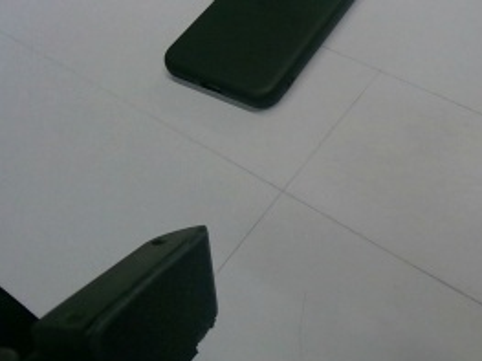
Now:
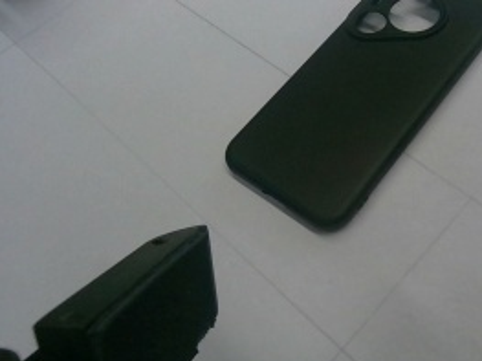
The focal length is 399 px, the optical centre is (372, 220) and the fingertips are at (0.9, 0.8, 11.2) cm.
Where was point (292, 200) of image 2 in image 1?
[227, 85]
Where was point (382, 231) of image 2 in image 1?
[308, 103]
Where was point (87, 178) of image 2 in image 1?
[31, 97]
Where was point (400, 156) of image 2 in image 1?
[319, 48]
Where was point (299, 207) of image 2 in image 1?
[234, 89]
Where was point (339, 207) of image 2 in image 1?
[269, 84]
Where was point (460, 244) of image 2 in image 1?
[374, 104]
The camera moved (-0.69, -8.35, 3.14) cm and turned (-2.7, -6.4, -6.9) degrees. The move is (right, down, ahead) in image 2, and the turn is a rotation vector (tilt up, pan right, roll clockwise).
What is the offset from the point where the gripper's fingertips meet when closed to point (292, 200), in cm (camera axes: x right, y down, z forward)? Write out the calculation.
Same point in image 1: (227, 85)
Lens distortion: small
Corrected for the turn = (227, 85) rotated by (2.7, 6.4, 6.9) degrees = (291, 55)
Disparity in y = 55 − 200 = -145 px
Pixels from centre = 55 − 220 = -165 px
Depth = (focal length × move down − pixels from centre × move ahead) ÷ disparity = (399 × (-8.35) − (-165) × 3.14) ÷ (-145) = (-3331.65 − (-518.1)) ÷ (-145) = -2813.55 ÷ (-145) = 19.4 cm
Right of the camera = (x − centre x) × depth ÷ focal length = (292 − 372) × 19.4 ÷ 399 = -3.9 cm
Down from the camera = (y − centre y) × depth ÷ focal length = (200 − 220) × 19.4 ÷ 399 = -1.0 cm
Offset = (right, down, depth) − fingertips = (-3.9, -1.0, 19.4) − (0.9, 0.8, 11.2) = (-4.8, -1.8, 8.2) cm
Between the fingers? no
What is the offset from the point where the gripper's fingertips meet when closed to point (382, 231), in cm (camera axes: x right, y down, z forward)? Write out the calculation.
Same point in image 1: (308, 103)
Lens distortion: small
Corrected for the turn = (308, 103) rotated by (2.7, 6.4, 6.9) degrees = (368, 79)
Disparity in y = 79 − 231 = -152 px
Pixels from centre = 79 − 220 = -141 px
Depth = (focal length × move down − pixels from centre × move ahead) ÷ disparity = (399 × (-8.35) − (-141) × 3.14) ÷ (-152) = (-3331.65 − (-442.74)) ÷ (-152) = -2888.91 ÷ (-152) = 19.0 cm
Right of the camera = (x − centre x) × depth ÷ focal length = (382 − 372) × 19.0 ÷ 399 = 0.5 cm
Down from the camera = (y − centre y) × depth ÷ focal length = (231 − 220) × 19.0 ÷ 399 = 0.5 cm
Offset = (right, down, depth) − fingertips = (0.5, 0.5, 19.0) − (0.9, 0.8, 11.2) = (-0.4, -0.3, 7.8) cm
Between the fingers? no
